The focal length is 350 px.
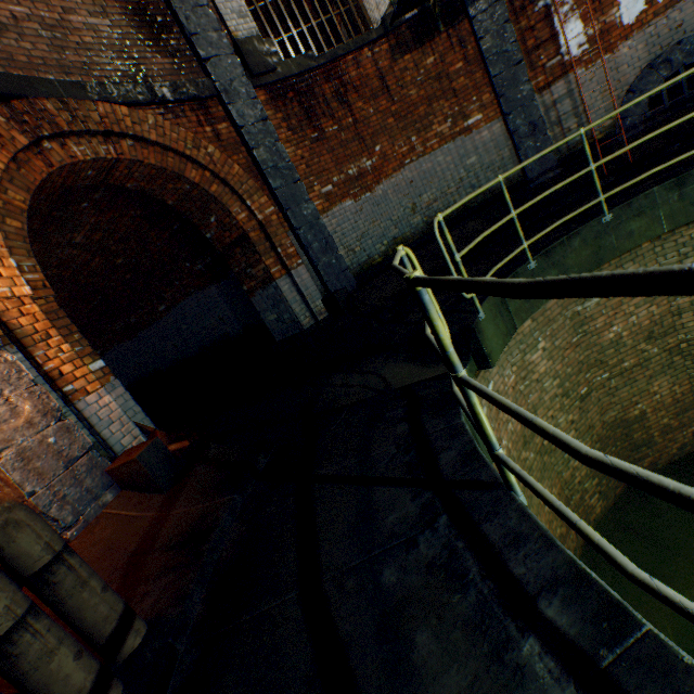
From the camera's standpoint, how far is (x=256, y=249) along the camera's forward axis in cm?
639

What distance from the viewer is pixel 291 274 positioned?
6.63 meters

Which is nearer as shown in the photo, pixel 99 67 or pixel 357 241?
pixel 99 67

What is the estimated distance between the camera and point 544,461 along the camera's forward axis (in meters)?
5.62

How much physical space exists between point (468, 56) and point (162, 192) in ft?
22.8

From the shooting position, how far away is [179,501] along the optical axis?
10.5ft

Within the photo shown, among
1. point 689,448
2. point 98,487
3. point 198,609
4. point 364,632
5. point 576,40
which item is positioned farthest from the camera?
point 576,40

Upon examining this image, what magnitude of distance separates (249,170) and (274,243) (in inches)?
55.1

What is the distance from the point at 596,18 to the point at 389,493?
32.6ft

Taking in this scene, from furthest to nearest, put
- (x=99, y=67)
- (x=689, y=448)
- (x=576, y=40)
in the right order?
(x=576, y=40) > (x=689, y=448) > (x=99, y=67)

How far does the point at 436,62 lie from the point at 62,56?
6754mm

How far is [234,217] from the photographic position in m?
6.15

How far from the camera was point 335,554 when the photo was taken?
1979mm

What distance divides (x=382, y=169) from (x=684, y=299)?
6072 millimetres

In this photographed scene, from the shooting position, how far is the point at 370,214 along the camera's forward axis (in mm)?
7691

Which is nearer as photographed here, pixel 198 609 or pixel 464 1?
pixel 198 609

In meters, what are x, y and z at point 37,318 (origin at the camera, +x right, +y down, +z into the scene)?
(-3.05, -0.28, 3.42)

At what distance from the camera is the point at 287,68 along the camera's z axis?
6703 millimetres

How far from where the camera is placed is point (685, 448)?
6.63m

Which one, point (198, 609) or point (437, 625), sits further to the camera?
point (198, 609)

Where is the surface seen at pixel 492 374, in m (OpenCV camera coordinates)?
(2.07, 0.39, 4.93)

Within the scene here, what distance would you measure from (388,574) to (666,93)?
1024cm

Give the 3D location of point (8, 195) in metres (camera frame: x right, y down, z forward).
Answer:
(-3.62, -1.62, 3.71)
